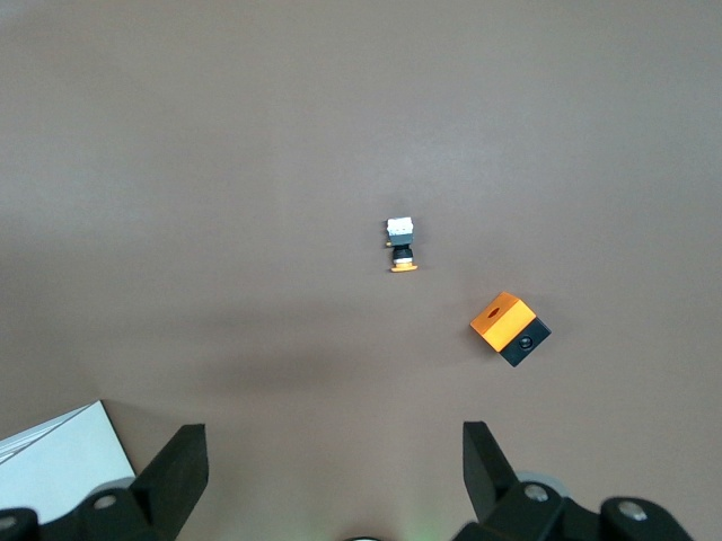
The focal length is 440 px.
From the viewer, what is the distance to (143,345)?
668mm

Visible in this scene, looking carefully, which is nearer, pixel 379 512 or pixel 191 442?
pixel 191 442

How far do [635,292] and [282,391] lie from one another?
1.832 ft

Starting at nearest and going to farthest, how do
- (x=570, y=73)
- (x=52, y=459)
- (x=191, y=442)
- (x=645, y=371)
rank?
(x=191, y=442)
(x=52, y=459)
(x=570, y=73)
(x=645, y=371)

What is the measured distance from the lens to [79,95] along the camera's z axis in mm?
627

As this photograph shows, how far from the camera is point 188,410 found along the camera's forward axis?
679mm

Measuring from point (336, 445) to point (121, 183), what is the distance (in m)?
0.516

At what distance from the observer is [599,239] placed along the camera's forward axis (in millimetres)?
645

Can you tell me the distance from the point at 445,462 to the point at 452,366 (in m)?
0.158

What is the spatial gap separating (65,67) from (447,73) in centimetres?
54.8

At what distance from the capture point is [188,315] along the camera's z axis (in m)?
0.663

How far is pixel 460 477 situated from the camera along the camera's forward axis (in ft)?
2.266

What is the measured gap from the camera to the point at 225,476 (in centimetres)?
69.1

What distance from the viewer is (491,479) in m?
0.116

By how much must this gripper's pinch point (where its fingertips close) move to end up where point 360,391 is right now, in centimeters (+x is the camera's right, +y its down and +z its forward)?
(0.6, 12.5, 51.2)

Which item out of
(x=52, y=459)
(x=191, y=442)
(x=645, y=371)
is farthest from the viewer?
(x=645, y=371)

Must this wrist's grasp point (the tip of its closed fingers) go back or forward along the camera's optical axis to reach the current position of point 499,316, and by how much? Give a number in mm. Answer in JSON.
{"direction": "forward", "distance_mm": 434}

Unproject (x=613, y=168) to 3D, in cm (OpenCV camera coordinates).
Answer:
(36.5, -15.2, 63.3)

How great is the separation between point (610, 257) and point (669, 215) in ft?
0.341

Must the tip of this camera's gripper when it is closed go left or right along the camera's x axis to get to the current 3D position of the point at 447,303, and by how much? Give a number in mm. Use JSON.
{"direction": "right", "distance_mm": 137}

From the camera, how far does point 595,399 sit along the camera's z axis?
67.4 cm

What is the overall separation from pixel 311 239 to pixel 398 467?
38.4 cm

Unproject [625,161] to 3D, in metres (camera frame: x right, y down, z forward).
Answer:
(0.382, -0.162, 0.632)

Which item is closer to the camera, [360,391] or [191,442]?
[191,442]

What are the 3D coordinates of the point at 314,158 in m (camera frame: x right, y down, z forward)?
(-0.072, -0.166, 0.636)

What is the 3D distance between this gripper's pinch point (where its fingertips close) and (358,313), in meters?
0.498
